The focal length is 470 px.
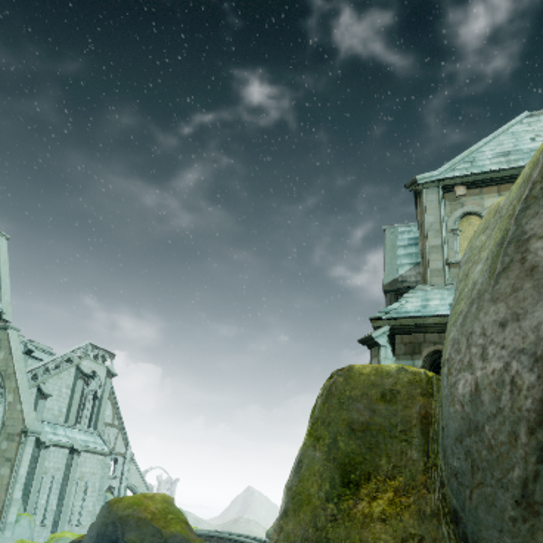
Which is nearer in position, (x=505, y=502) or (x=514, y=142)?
(x=505, y=502)

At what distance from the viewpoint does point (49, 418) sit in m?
31.0

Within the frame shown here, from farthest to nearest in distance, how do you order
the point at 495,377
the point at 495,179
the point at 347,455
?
the point at 495,179
the point at 347,455
the point at 495,377

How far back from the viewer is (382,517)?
205 centimetres

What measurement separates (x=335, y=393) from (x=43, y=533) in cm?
3363

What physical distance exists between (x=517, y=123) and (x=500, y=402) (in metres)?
22.9

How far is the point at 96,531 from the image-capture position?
2020 centimetres

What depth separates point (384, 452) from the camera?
2.44m

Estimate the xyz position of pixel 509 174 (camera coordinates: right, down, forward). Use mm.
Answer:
(7686, -3004, 16465)

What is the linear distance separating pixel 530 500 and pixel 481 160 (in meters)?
18.9

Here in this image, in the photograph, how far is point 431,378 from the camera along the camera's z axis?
276 centimetres

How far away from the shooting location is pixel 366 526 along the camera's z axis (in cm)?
202

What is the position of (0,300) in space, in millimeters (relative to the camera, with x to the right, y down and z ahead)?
(-16790, 1914, 27865)

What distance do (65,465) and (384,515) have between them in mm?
34380

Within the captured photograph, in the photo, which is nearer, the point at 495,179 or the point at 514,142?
the point at 495,179

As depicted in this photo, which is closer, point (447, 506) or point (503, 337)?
point (503, 337)

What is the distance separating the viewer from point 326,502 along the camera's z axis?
219 centimetres

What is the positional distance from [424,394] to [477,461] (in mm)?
830

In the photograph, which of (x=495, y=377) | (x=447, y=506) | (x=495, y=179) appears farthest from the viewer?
(x=495, y=179)

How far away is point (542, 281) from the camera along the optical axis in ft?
5.99

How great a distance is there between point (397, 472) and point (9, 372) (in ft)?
91.2

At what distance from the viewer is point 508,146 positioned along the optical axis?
19180mm

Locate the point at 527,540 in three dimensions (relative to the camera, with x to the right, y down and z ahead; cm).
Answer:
(84, 90, 156)
